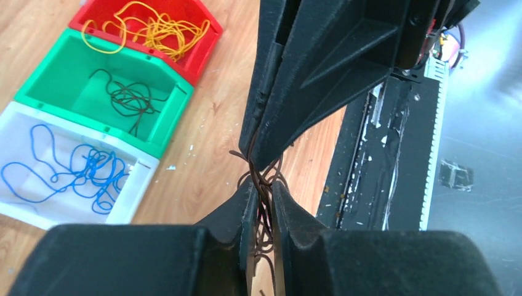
Since the white bin @ (87, 171) won't move, the red bin @ (191, 67) must go to the left in the image to meet it.
Toward the white bin @ (87, 171), the red bin @ (191, 67) must move in the image in this vertical direction: down.
